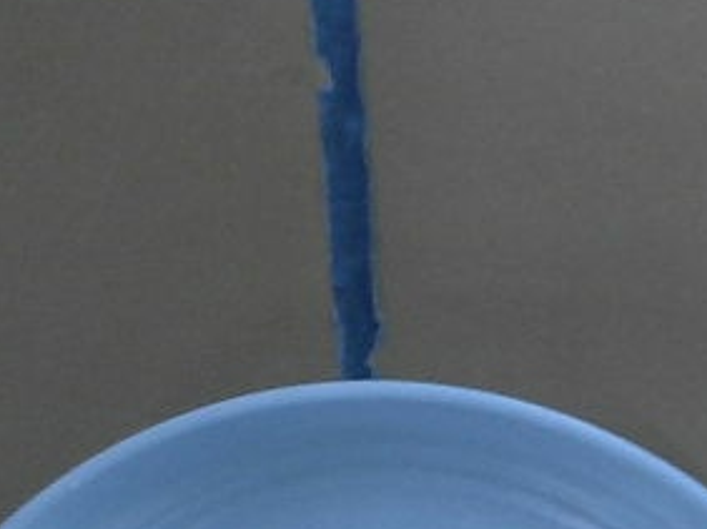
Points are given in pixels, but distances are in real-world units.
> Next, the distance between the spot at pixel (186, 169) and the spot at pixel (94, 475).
6.4 centimeters
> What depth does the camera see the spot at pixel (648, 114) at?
22.7 centimeters
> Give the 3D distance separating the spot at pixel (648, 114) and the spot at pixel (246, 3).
8.5 centimeters
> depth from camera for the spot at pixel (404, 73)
23.6 centimeters
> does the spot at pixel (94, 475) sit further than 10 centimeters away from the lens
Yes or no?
yes
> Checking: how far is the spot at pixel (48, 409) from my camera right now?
24.8 centimeters
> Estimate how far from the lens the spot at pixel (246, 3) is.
24.2 centimeters
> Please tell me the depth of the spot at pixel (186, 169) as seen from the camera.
24.4 centimeters
